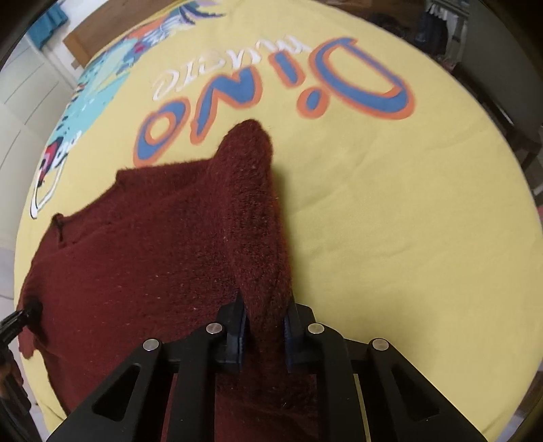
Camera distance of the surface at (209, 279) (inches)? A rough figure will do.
Close to 5 in.
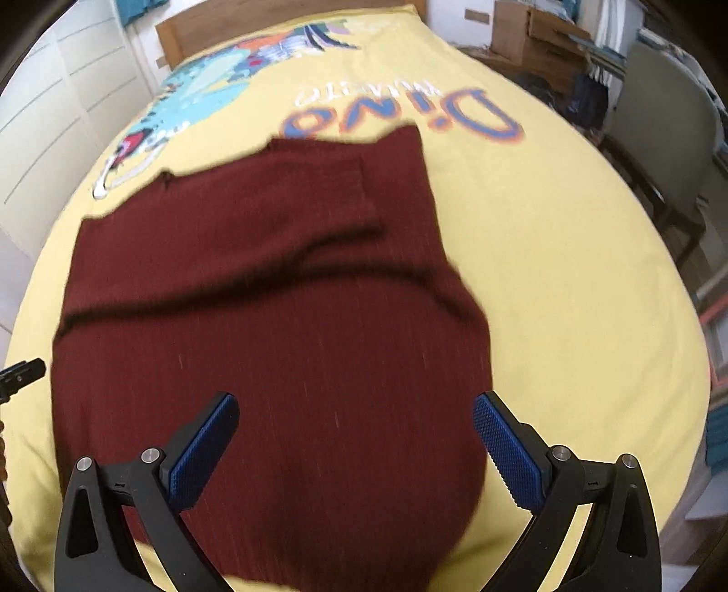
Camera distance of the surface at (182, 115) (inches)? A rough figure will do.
Close to 18 in.
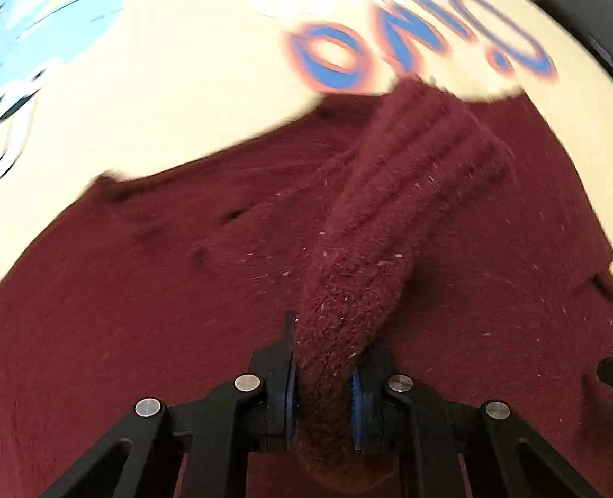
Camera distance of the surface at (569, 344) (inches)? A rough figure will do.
Close to 5 in.
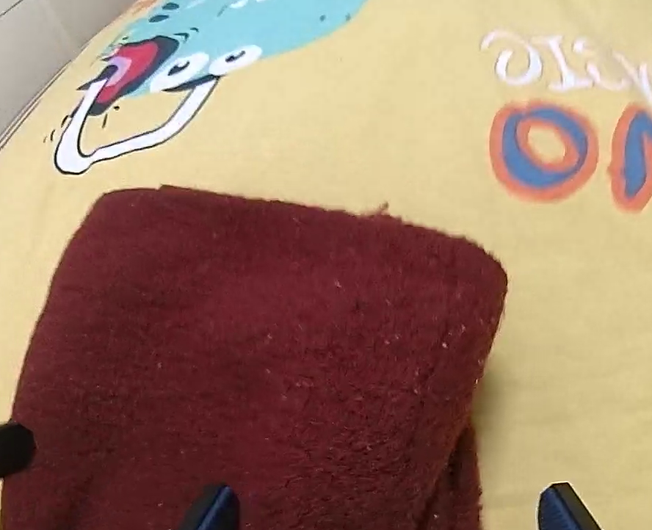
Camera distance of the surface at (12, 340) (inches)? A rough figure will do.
Close to 13 in.
